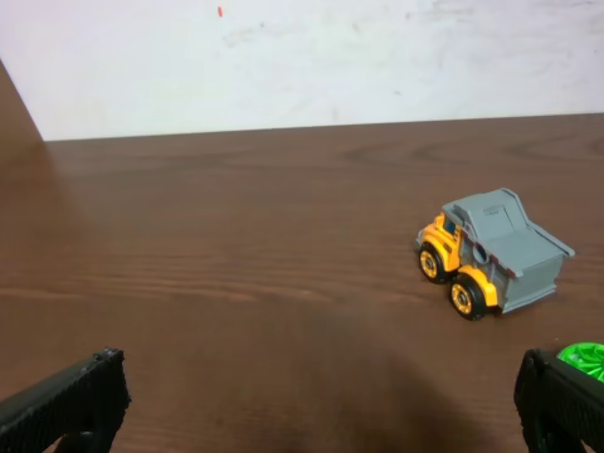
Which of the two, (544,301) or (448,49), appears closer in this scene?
(544,301)

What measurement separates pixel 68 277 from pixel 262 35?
379 millimetres

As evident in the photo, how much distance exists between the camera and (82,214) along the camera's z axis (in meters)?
0.485

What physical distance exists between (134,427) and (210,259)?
6.35 inches

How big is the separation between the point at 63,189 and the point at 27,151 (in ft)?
0.617

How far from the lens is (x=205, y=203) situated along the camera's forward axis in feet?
1.551

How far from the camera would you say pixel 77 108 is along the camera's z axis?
65.3 cm

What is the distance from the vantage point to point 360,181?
47.1 centimetres

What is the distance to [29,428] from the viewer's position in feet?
0.219

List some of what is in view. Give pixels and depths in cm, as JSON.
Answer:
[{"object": "truck", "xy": [491, 252], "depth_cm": 26.1}]

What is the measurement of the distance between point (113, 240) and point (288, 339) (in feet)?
0.782

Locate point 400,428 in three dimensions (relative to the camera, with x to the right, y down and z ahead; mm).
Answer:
(58, 119, 238)

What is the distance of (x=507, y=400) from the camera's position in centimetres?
24.3

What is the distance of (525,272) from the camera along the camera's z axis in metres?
0.252

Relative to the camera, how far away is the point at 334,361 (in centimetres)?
28.1

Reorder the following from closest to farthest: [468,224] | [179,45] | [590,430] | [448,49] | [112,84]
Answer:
[590,430], [468,224], [448,49], [179,45], [112,84]

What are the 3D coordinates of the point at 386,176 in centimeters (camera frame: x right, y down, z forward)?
(9.9, -5.8, 47.2)

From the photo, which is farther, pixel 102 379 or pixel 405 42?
pixel 405 42
